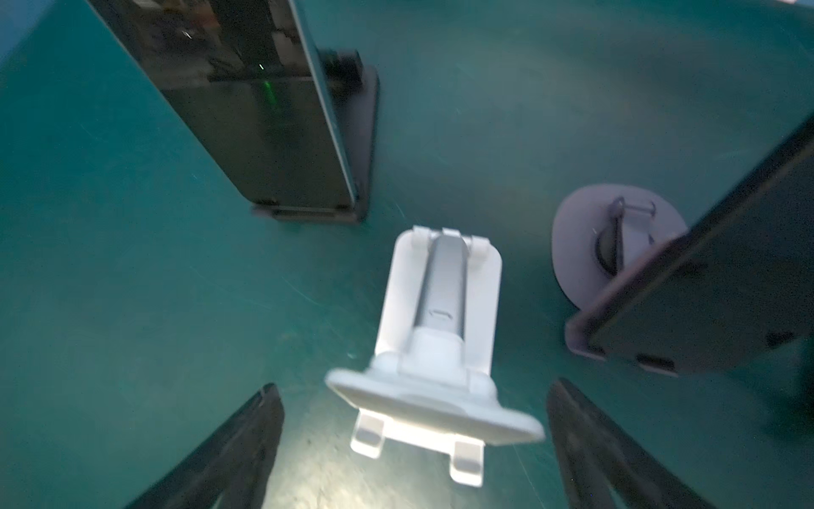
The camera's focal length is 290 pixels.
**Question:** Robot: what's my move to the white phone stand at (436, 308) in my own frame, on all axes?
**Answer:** right 1.2 cm, up 1.1 cm, forward 2.9 cm

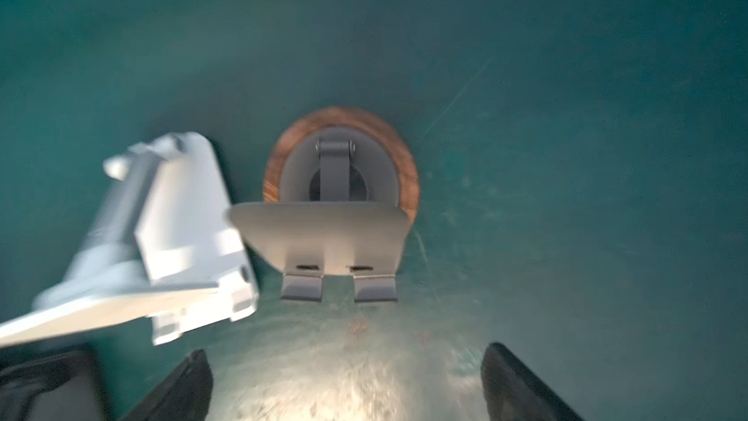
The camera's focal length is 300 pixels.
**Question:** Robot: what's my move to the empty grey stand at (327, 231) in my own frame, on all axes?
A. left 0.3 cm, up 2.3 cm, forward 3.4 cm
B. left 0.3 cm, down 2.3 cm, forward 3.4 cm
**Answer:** A. left 0.3 cm, up 2.3 cm, forward 3.4 cm

